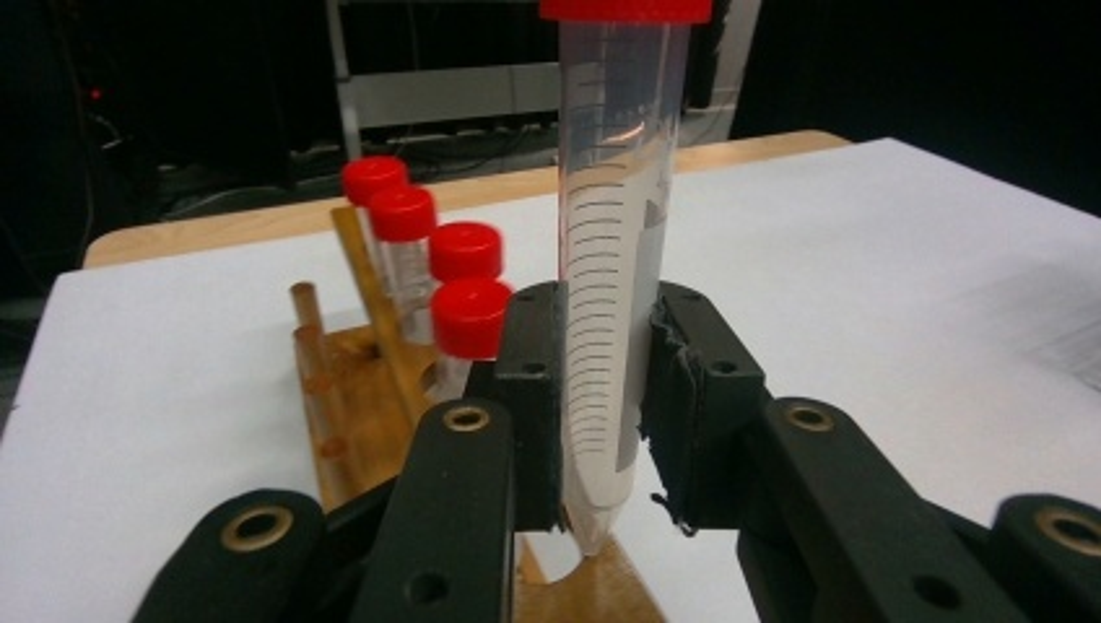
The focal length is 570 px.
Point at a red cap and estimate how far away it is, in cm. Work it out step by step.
Position in the image: (468, 299)
Endpoints: (457, 357), (475, 278)
Size in pixels = √((475 − 457)² + (357 − 278)²) = 81 px
Real size ≈ 2.0 cm
Distance from the camera = focal length × real size / size in pixels = 570 × 2.0 / 81 = 14.1 cm
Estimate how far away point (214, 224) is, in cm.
45.4
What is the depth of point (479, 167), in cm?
205.7
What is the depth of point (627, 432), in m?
0.095
